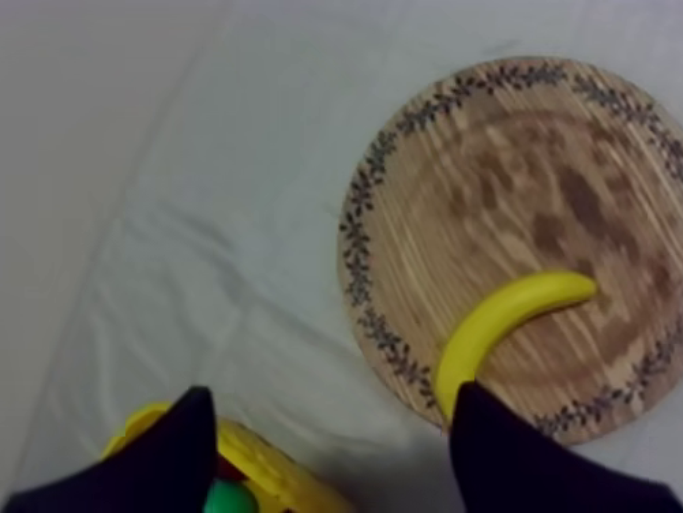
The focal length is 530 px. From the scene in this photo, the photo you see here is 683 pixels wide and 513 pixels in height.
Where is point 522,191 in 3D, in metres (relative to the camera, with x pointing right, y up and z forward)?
(0.153, 0.055, 0.425)

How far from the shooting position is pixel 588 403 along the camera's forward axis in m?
0.37

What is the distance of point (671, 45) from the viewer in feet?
1.23

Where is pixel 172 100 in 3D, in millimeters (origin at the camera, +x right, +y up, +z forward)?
(-189, 177, 555)

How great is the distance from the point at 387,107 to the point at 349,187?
0.09 metres

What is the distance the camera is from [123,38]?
47.9 cm

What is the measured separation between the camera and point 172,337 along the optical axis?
1.855 feet

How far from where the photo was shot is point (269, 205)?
1.754 feet

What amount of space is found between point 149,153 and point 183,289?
0.520 feet

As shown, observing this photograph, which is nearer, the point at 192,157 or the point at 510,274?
the point at 510,274

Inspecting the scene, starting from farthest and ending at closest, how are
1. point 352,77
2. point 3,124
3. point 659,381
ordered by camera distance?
point 352,77 → point 3,124 → point 659,381

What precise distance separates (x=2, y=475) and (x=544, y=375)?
641 millimetres

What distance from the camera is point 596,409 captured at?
0.37 m

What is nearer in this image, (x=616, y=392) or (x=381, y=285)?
(x=616, y=392)

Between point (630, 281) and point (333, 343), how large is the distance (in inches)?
10.49

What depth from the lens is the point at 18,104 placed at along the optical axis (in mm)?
419

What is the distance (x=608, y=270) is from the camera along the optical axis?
1.260ft
